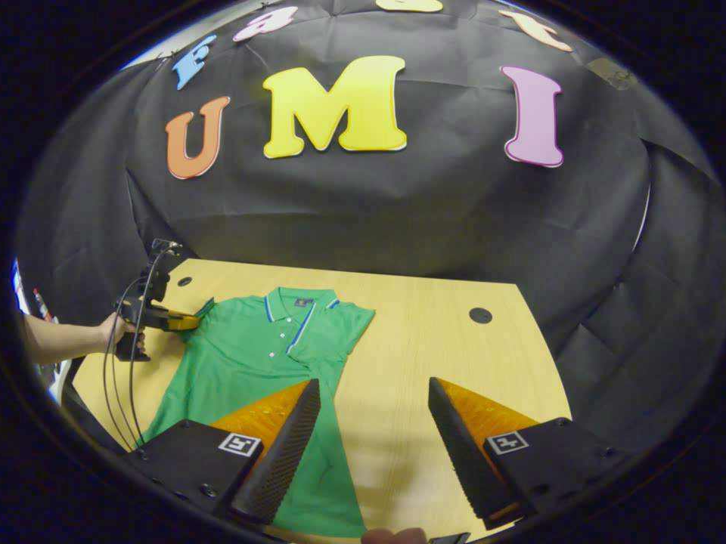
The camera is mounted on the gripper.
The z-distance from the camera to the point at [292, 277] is twenty-six inches.
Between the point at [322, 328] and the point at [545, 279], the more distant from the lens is the point at [545, 279].
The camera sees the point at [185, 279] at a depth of twenty-six inches.
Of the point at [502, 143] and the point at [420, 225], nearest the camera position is the point at [502, 143].
